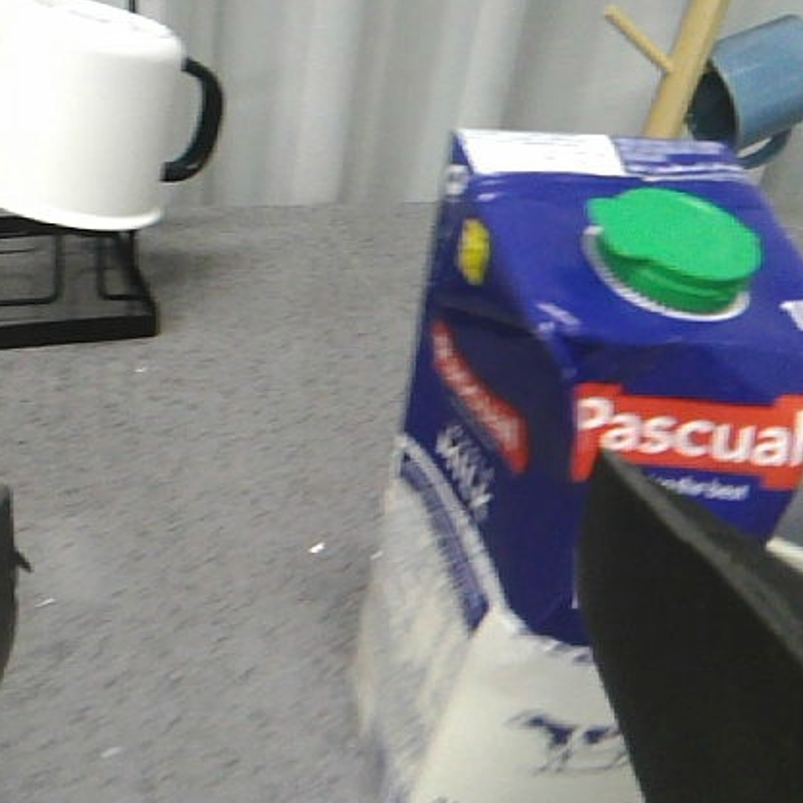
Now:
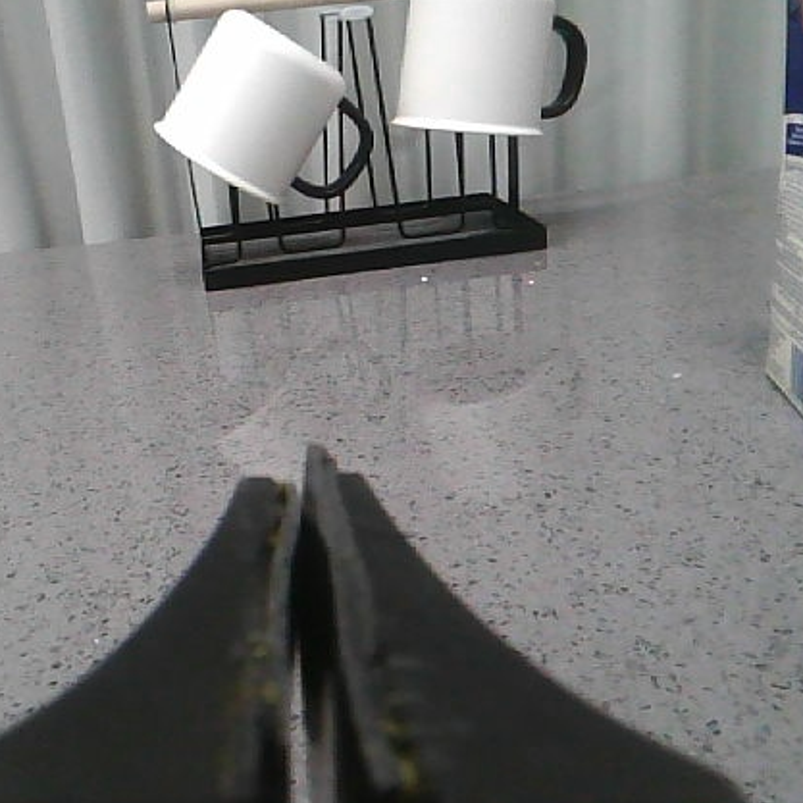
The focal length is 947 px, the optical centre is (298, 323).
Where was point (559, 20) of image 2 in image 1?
[191, 65]
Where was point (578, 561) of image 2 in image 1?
out of view
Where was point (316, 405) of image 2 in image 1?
out of view
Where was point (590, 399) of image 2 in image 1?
[130, 735]
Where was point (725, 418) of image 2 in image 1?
[284, 794]
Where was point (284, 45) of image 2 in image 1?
out of view
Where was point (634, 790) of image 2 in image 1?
on the gripper
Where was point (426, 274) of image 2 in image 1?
out of view
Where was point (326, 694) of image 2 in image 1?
on the gripper
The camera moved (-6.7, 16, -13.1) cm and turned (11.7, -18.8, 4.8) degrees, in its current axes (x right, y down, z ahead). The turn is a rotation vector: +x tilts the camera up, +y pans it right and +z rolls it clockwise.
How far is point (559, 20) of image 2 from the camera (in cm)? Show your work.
Match in image 1: (191, 65)
Lens distortion: small
With the camera's turn undone = (191, 65) rotated by (-11.7, 18.8, -4.8) degrees = (491, 260)
Shift in y = 260 - 20 = 240 px
Pixels from centre = 260 - 323 = -63 px
Depth = (focal length * move down - pixels from centre * move ahead) / shift = (947 * 16 - (-63) * (-13.1)) / 240 = (15152 - 825.3) / 240 = 14326.7 / 240 = 59.7 cm
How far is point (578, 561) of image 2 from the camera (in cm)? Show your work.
Match in image 1: out of view, so can't triangulate
Depth by eye ≈ 29.4 cm
